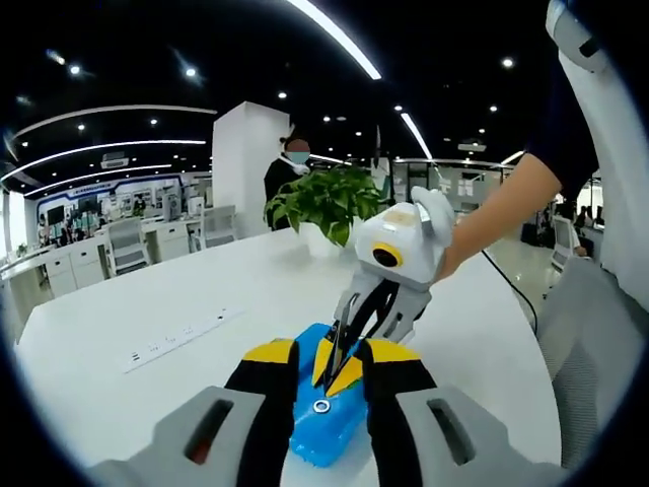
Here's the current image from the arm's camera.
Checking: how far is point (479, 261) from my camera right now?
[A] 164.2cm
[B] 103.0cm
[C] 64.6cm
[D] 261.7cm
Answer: [C] 64.6cm
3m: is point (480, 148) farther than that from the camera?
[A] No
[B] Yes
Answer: [B] Yes
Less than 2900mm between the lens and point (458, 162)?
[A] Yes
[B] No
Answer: [B] No
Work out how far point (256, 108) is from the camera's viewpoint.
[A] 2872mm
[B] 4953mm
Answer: [A] 2872mm
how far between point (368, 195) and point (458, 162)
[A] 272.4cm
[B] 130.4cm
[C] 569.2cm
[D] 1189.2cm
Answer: [C] 569.2cm
